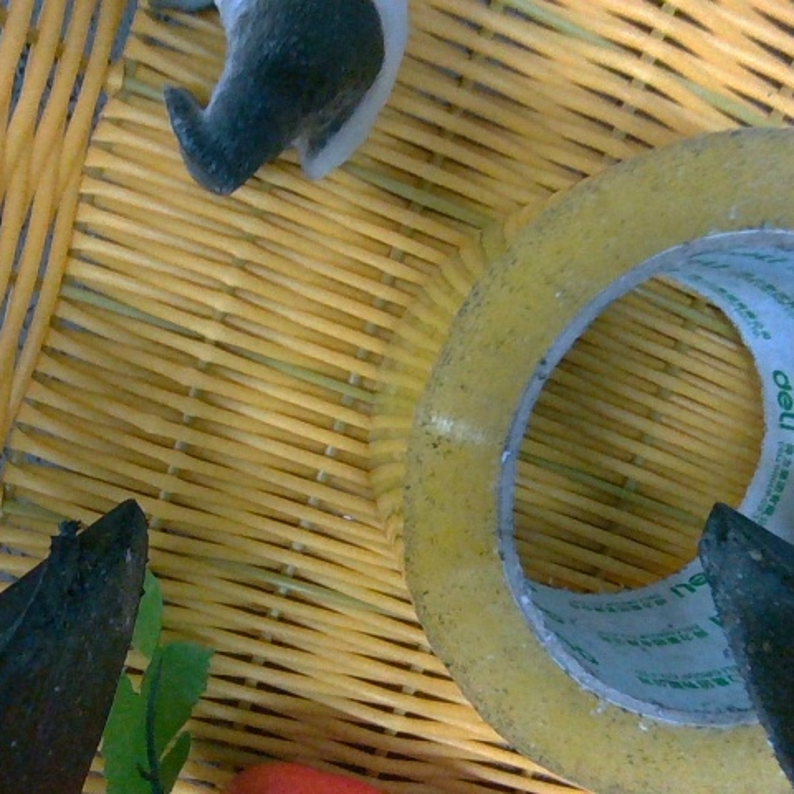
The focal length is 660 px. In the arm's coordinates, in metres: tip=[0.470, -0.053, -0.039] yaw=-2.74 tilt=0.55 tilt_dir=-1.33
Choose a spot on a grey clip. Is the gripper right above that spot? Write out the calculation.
Grey clip: at (285, 75)
Going straight down, the gripper lands at: (423, 526)
Offset right in the picture ≈ -0.023 m
Offset up in the picture ≈ 0.066 m
Picture right, in the arm's axes = (cos(yaw), sin(yaw)) = (cos(-2.74), sin(-2.74)) = (-0.920, -0.391)
Picture up, in the arm's axes = (-sin(yaw), cos(yaw)) = (0.391, -0.920)
Move = offset right · picture right + offset up · picture up = -0.023 · (-0.920, -0.391) + 0.066 · (0.391, -0.920) = (0.047, -0.052) m
Goal = tip + move = (0.470, -0.053) + (0.047, -0.052) = (0.517, -0.105) m
Distance to move = √(0.047² + (-0.052)²) = 0.070 m
Lined up (within 0.02 m)? 0.070 ≥ 0.02, so no
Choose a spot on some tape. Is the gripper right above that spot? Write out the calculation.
Tape: at (490, 497)
Going straight down, the gripper lands at: (423, 526)
Offset right in the picture ≈ 0.009 m
Offset up in the picture ≈ 0.005 m
Picture right, in the arm's axes = (cos(yaw), sin(yaw)) = (cos(-2.74), sin(-2.74)) = (-0.920, -0.391)
Picture up, in the arm's axes = (-sin(yaw), cos(yaw)) = (0.391, -0.920)
Move = offset right · picture right + offset up · picture up = 0.009 · (-0.920, -0.391) + 0.005 · (0.391, -0.920) = (-0.006, -0.008) m
Goal = tip + move = (0.470, -0.053) + (-0.006, -0.008) = (0.464, -0.061) m
Distance to move = √((-0.006)² + (-0.008)²) = 0.010 m
Lined up (within 0.02 m)? 0.010 < 0.02, so yes
